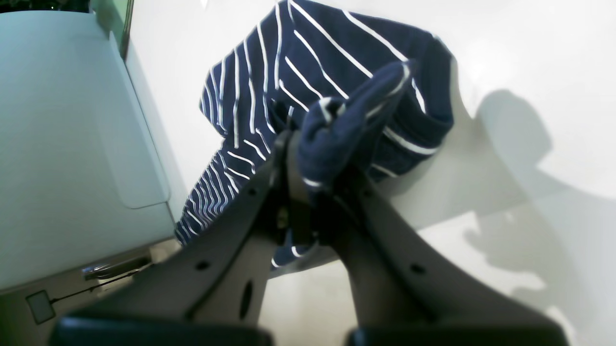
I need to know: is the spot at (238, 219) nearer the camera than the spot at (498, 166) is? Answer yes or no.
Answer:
Yes
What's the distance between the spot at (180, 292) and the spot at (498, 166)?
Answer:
Roughly 20.0 cm
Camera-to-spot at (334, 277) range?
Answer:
Roughly 30.2 cm
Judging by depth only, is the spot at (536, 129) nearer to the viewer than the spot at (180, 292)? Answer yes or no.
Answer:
No
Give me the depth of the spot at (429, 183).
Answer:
Roughly 21.2 cm
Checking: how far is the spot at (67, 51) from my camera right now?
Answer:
Roughly 69.9 cm
